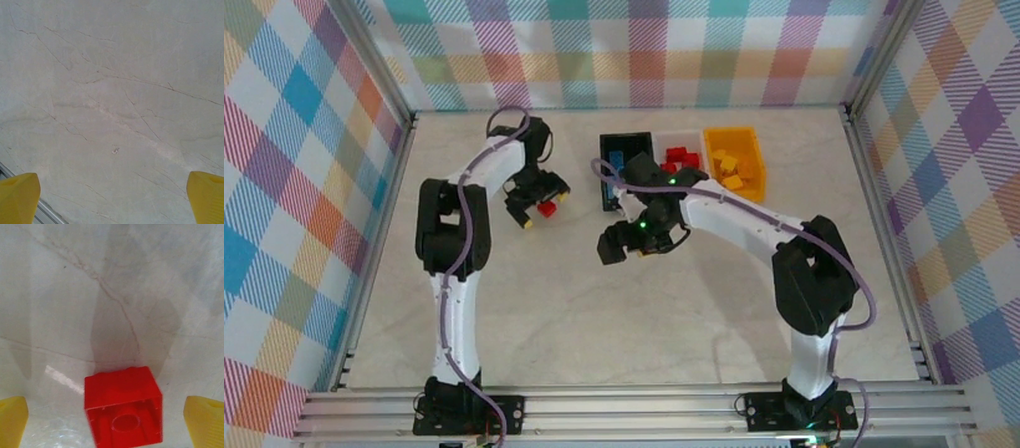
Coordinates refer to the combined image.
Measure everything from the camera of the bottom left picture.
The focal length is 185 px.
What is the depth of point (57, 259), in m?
0.069
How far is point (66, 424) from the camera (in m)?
0.110
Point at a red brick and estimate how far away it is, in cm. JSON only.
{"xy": [123, 408], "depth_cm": 8.2}
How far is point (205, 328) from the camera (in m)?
0.088
